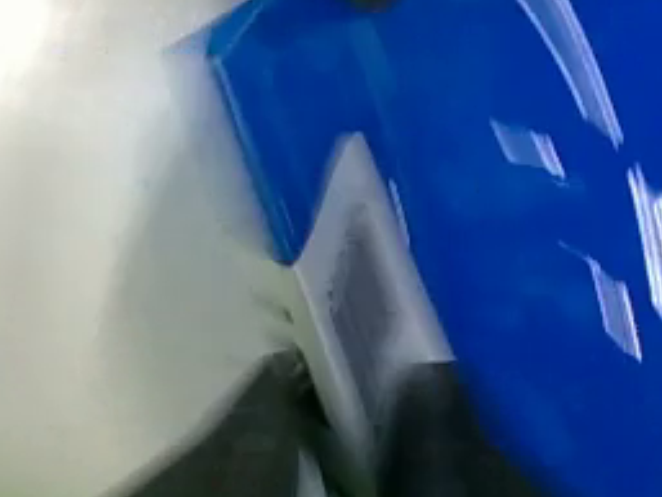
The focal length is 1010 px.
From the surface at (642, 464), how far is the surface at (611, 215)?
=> 0.054m
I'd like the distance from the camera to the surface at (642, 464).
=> 0.208m
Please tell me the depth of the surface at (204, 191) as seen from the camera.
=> 0.182m
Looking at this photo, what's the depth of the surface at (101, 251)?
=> 0.178m
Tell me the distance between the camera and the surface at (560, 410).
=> 0.200m
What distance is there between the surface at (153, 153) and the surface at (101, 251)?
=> 0.019m
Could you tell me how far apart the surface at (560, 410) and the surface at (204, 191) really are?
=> 0.083m
